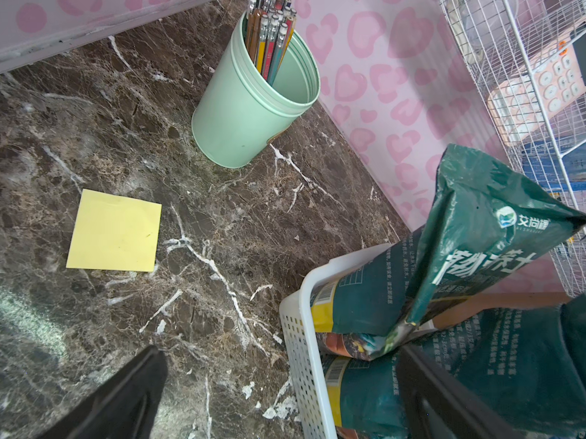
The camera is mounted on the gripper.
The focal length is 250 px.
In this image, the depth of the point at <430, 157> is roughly 56.3 cm.
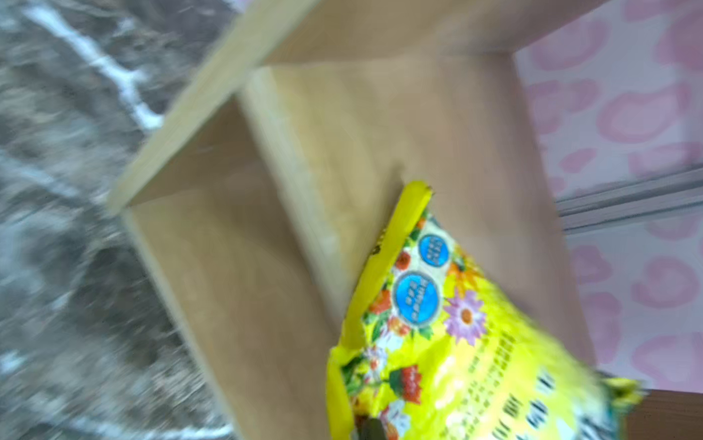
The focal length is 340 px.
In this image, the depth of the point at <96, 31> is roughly 22.9 cm.
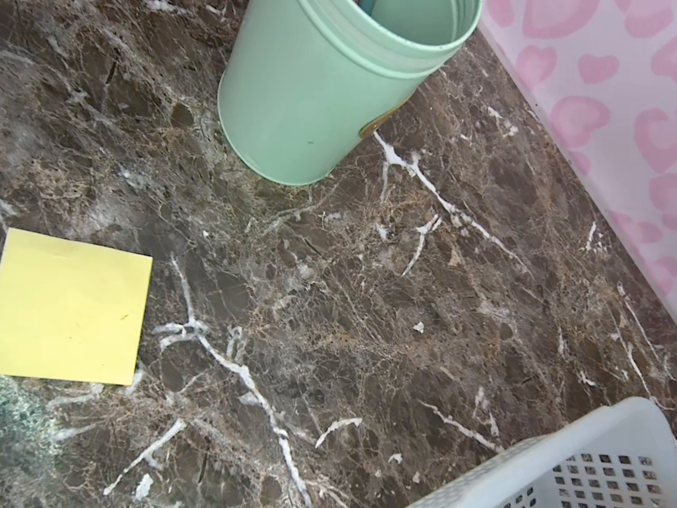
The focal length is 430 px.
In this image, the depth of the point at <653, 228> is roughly 52.7 cm.
